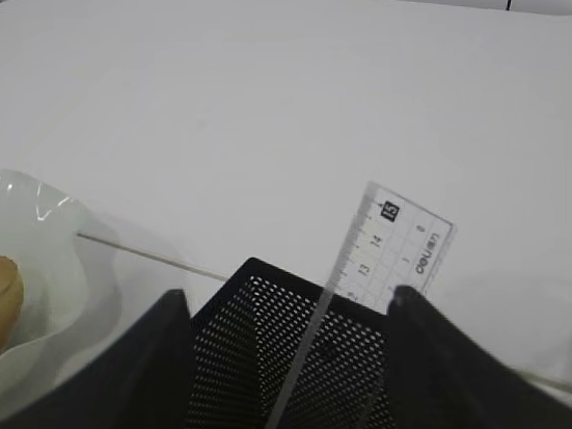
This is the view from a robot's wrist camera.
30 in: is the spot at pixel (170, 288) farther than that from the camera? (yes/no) no
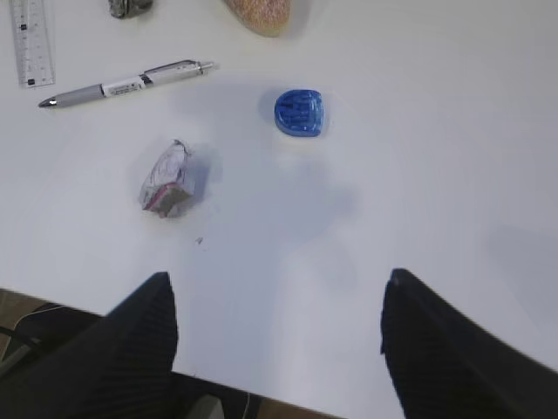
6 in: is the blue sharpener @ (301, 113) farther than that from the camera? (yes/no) yes
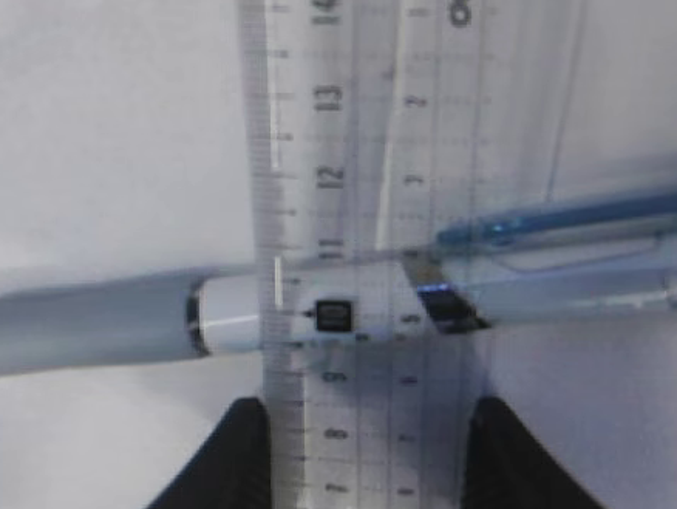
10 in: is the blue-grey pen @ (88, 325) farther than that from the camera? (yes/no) no
